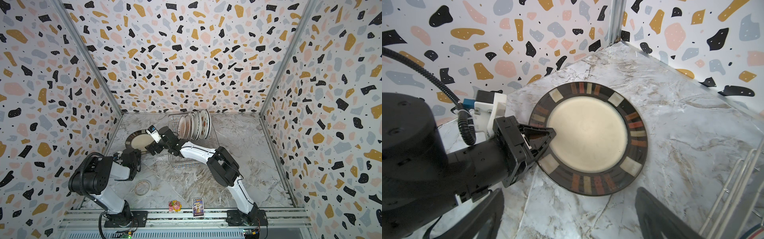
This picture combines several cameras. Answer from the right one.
(1) How far do the fingertips need to slide left or right to match up with the brown-rimmed cream plate at (588,138) (centimetres)? A rough figure will do.
Solution: Around 4 cm right.
(2) Would the brown-rimmed cream plate at (588,138) remain out ahead of the end effector after it moves 40 cm forward? Write 1 for yes and 0 for no.
Solution: 0
